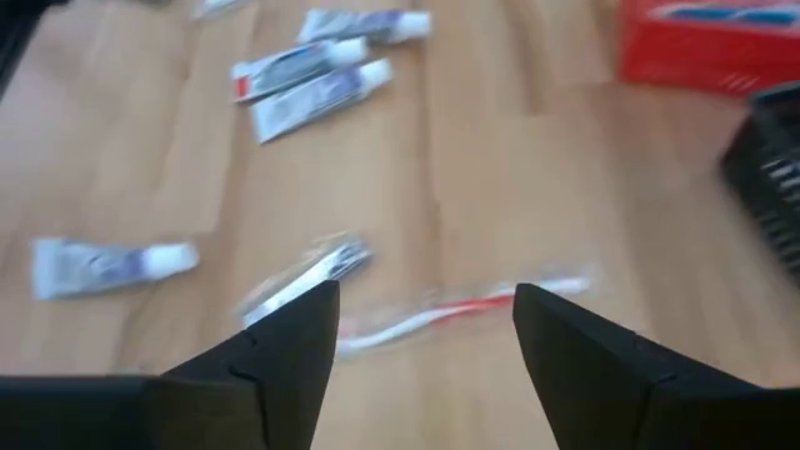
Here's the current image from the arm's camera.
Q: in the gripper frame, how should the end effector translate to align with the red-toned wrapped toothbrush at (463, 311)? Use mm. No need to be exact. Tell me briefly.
Shift it 26 millimetres right and 67 millimetres down.
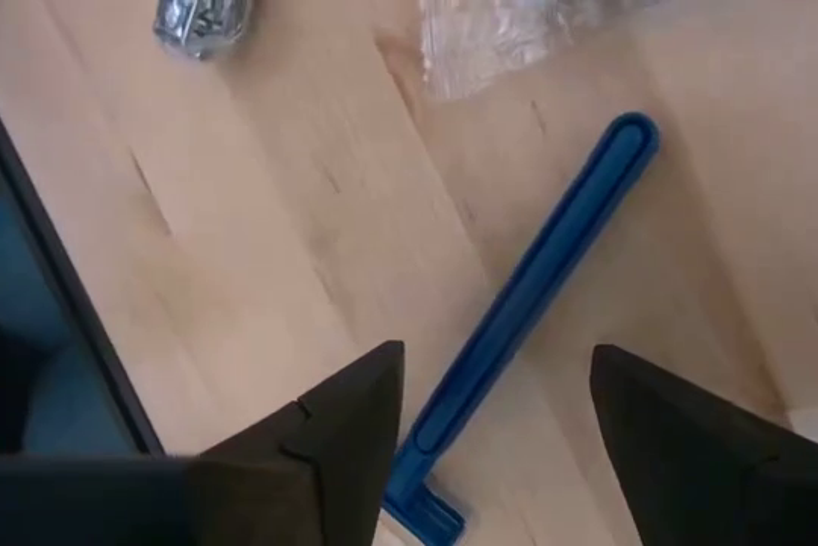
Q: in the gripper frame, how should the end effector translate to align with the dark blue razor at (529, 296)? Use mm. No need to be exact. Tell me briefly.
Shift it 3 millimetres right and 16 millimetres up.
